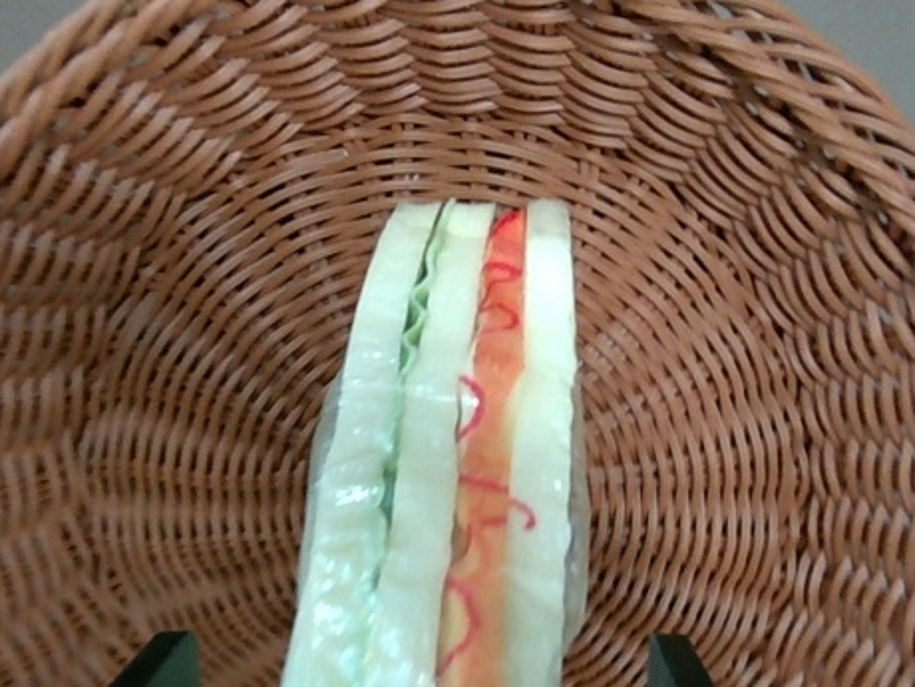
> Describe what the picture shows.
A sandwich with white bread and green and orange-red fillings lies in a brown woven basket, with dark gripper tips at the bottom edge.
> Tell the distance of the fingers tips to the sandwich located at (442, 588). [centimetres] Answer in a sentence.
The gap between the jaw tips and the sandwich located at (442, 588) is about 3.0 centimetres.
> Work out how far the gripper fingertips are from the basket located at (798, 309). [centimetres] Answer in a sentence.
From the fingertips, the distance to the basket located at (798, 309) comes to 13.5 centimetres.
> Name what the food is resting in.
It is resting in a round, brown woven basket.
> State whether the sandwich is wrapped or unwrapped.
Wrapped in clear plastic
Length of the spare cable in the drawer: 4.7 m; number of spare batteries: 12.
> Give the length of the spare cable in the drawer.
4.7 m
